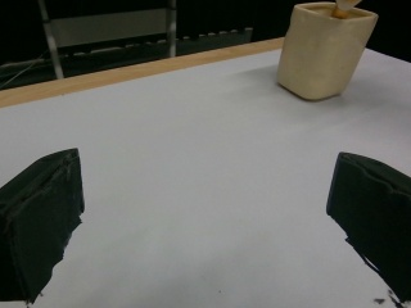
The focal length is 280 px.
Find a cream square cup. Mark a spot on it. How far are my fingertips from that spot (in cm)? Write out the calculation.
Where the fingertips would meet: at (203, 172), depth ~ 11.4 cm
Cream square cup: at (323, 49), depth ~ 34.5 cm
Ahead = object depth - fingertip depth = 34.5 - 11.4 = 23.1 cm
Right of the fingertips ~ 16.9 cm
Down from the fingertips ~ -13.8 cm
Distance = sqrt(ahead**2 + right**2 + down**2) = sqrt(23.1**2 + 16.9**2 + (-13.8)**2) = 31.8 cm
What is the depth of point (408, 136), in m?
0.338
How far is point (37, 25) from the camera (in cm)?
181.5
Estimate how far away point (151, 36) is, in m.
2.220
